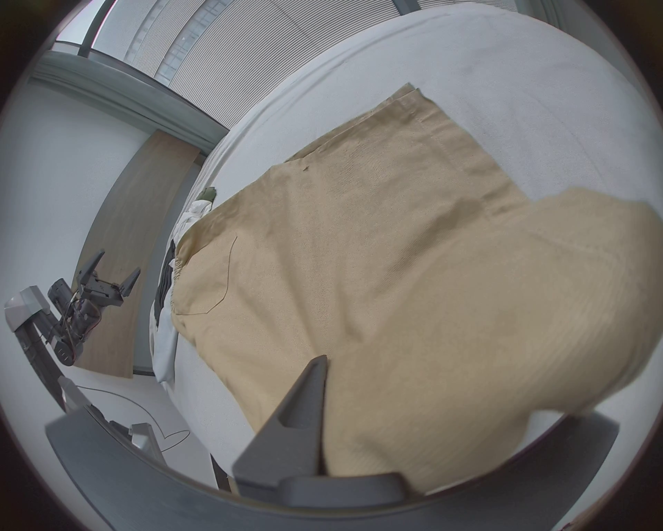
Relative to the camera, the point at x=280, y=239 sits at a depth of 14.9 cm.
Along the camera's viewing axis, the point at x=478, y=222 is 7.0 cm out.
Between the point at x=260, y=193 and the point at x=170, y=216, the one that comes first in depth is the point at x=260, y=193.
